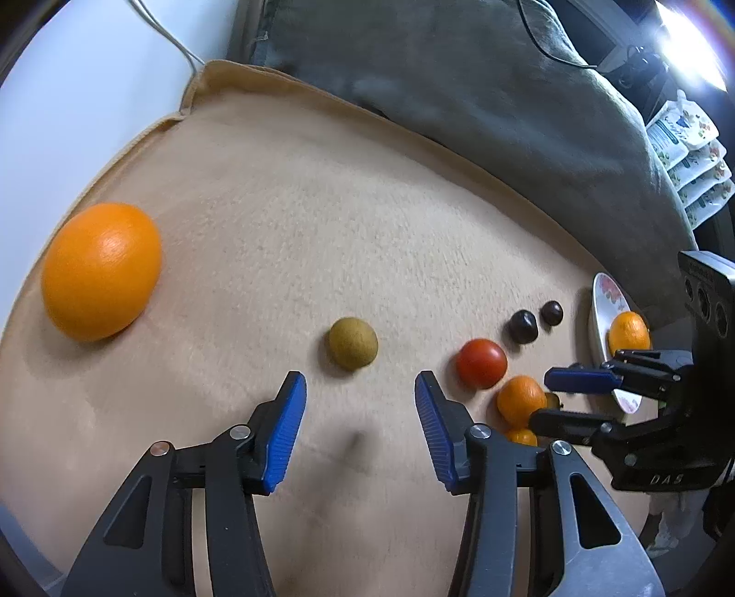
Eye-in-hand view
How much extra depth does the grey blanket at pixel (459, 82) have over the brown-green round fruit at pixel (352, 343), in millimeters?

37 mm

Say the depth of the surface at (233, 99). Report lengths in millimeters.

193 mm

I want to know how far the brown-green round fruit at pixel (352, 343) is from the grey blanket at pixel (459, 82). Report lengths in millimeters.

228 mm

